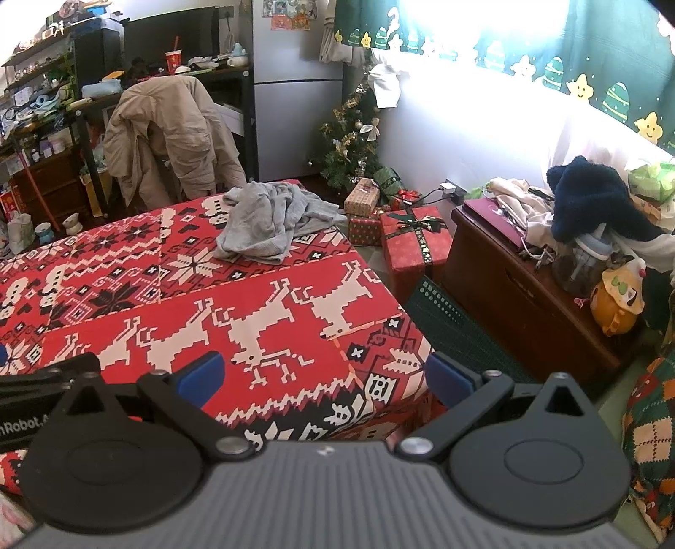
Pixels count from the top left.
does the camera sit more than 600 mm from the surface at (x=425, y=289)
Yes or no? Yes
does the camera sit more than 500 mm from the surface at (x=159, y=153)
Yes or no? Yes
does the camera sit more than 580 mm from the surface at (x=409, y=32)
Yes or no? Yes
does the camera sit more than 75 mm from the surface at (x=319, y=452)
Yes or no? No
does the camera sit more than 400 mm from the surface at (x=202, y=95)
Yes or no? Yes
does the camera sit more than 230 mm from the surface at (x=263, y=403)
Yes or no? Yes
